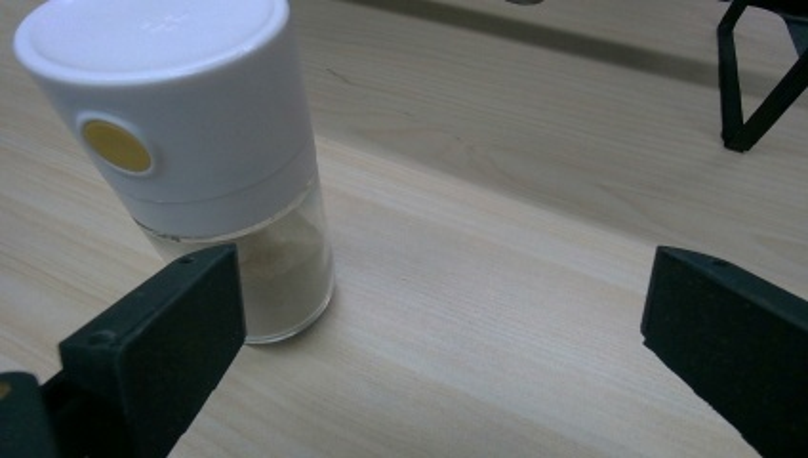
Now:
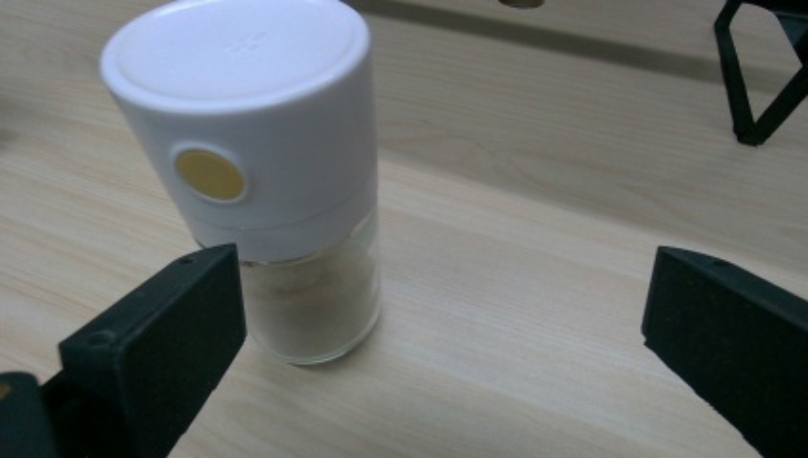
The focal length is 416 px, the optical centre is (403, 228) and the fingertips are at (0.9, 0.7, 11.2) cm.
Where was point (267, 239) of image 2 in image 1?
[186, 213]
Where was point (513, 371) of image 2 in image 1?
[460, 363]
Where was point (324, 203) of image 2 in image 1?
[241, 182]
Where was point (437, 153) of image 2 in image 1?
[413, 145]
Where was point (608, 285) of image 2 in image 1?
[569, 284]
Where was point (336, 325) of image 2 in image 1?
[278, 305]
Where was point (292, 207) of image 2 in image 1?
[206, 183]
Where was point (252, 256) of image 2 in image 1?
[176, 230]
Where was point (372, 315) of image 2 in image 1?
[322, 299]
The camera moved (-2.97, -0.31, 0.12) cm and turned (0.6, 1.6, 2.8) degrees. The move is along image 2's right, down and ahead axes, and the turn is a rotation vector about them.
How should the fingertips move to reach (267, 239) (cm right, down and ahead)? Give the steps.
Match in image 1: (186, 213)
Lens distortion: small
Corrected for the turn = (186, 213) rotated by (-0.6, -1.6, -2.8) degrees = (171, 228)
Disparity in x = 171 − 267 = -96 px
Pixels from centre = 171 − 403 = -232 px
Depth = (focal length × move right − pixels from centre × move ahead) / disparity = (416 × (-2.97) − (-232) × 0.12) / (-96) = (-1235.52 − (-27.84)) / (-96) = -1207.68 / (-96) = 12.6 cm
Right of the camera = (x − centre x) × depth / focal length = (267 − 403) × 12.6 / 416 = -4.1 cm
Down from the camera = (y − centre y) × depth / focal length = (239 − 228) × 12.6 / 416 = 0.3 cm
From the fingertips = (right, down, depth) − fingertips = (-4.1, 0.3, 12.6) − (0.9, 0.7, 11.2) = (-5.0, -0.4, 1.4) cm
Would closing now pinch that exact spot? maybe
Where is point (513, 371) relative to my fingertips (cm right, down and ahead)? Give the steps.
Match in image 1: (460, 363)
Lens distortion: small
Corrected for the turn = (460, 363) rotated by (-0.6, -1.6, -2.8) degrees = (455, 365)
Disparity in x = 455 − 513 = -58 px
Pixels from centre = 455 − 403 = 52 px
Depth = (focal length × move right − pixels from centre × move ahead) / disparity = (416 × (-2.97) − 52 × 0.12) / (-58) = (-1235.52 − 6.24) / (-58) = -1241.76 / (-58) = 21.4 cm
Right of the camera = (x − centre x) × depth / focal length = (513 − 403) × 21.4 / 416 = 5.7 cm
Down from the camera = (y − centre y) × depth / focal length = (371 − 228) × 21.4 / 416 = 7.4 cm
From the fingertips = (right, down, depth) − fingertips = (5.7, 7.4, 21.4) − (0.9, 0.7, 11.2) = (4.8, 6.7, 10.2) cm
Would closing now pinch that exact spot? no
